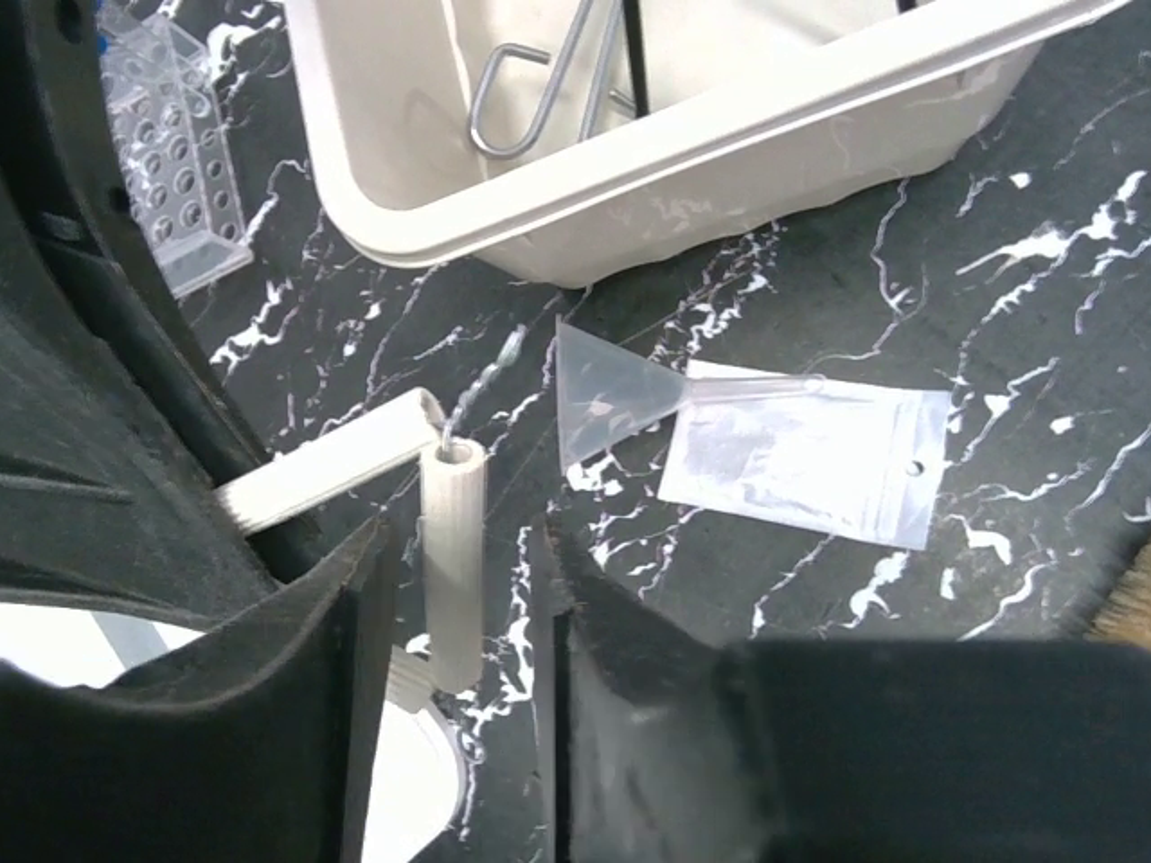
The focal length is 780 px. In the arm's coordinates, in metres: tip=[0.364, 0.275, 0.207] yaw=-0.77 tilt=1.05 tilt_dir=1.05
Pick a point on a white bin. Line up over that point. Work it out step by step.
White bin: pixel (826, 97)
Spot straight below the gripper: (460, 531)
Gap right in the picture ≈ 0.070 m
Gap up in the picture ≈ 0.096 m
Picture right, in the arm's axes = (cos(yaw), sin(yaw)) = (cos(-0.77), sin(-0.77)) = (0.718, -0.696)
Picture up, in the arm's axes = (-sin(yaw), cos(yaw)) = (0.696, 0.718)
Move = gap right × picture right + gap up × picture up = 0.070 × (0.718, -0.696) + 0.096 × (0.696, 0.718) = (0.117, 0.020) m
Target = tip + move = (0.364, 0.275) + (0.117, 0.020) = (0.481, 0.295) m
Length of the move = √(0.117² + 0.020²) = 0.119 m
Lined up before the move (within 0.02 m)? 0.119 ≥ 0.02, so no
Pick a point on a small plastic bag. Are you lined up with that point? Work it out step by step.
Small plastic bag: pixel (826, 459)
Spot straight below the gripper: (460, 531)
Gap right in the picture ≈ 0.065 m
Gap up in the picture ≈ 0.028 m
Picture right, in the arm's axes = (cos(yaw), sin(yaw)) = (cos(-0.77), sin(-0.77)) = (0.718, -0.696)
Picture up, in the arm's axes = (-sin(yaw), cos(yaw)) = (0.696, 0.718)
Move = gap right × picture right + gap up × picture up = 0.065 × (0.718, -0.696) + 0.028 × (0.696, 0.718) = (0.066, -0.025) m
Target = tip + move = (0.364, 0.275) + (0.066, -0.025) = (0.430, 0.250) m
Length of the move = √(0.066² + (-0.025)²) = 0.071 m
Lined up (within 0.02 m)? 0.071 ≥ 0.02, so no
